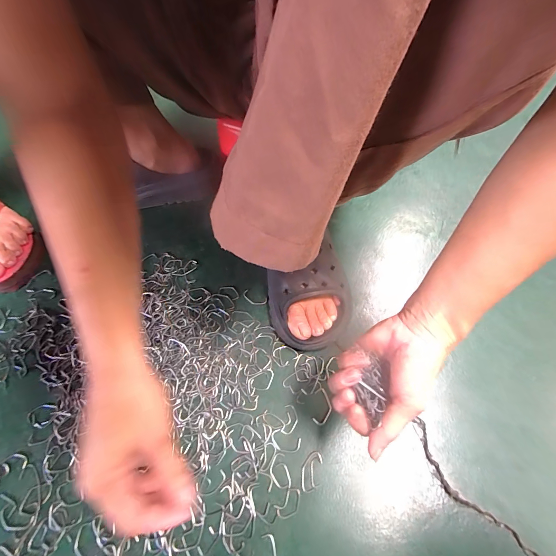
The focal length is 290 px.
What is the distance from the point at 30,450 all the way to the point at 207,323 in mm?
230

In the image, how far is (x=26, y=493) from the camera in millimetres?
303

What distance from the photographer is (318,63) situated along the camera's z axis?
97mm

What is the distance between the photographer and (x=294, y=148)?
118 mm

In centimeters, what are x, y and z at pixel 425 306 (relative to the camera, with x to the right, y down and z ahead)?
(12.7, 2.5, 25.4)

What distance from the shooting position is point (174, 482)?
0.207 metres

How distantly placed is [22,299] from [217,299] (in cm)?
27.5

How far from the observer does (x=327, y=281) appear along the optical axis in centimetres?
36.4

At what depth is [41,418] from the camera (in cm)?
33.7

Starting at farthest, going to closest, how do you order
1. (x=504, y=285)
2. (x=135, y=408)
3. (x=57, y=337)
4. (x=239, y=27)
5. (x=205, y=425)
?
(x=57, y=337), (x=205, y=425), (x=239, y=27), (x=504, y=285), (x=135, y=408)

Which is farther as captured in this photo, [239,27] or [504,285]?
[239,27]

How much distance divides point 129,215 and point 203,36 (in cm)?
20.2

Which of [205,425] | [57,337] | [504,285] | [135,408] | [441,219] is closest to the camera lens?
[135,408]

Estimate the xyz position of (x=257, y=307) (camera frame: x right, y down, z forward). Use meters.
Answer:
(-0.028, 0.041, 0.406)

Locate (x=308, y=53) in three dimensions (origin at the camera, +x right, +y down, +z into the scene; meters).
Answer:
(0.010, -0.074, 0.097)

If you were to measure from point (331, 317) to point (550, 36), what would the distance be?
29.8 centimetres

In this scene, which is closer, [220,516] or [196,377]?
[220,516]

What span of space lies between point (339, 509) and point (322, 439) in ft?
1.361

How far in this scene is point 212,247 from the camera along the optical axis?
45.6 cm

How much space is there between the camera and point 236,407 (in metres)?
0.341

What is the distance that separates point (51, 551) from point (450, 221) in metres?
0.647

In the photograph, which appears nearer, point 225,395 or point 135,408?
point 135,408

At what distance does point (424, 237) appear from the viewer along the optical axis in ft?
1.570
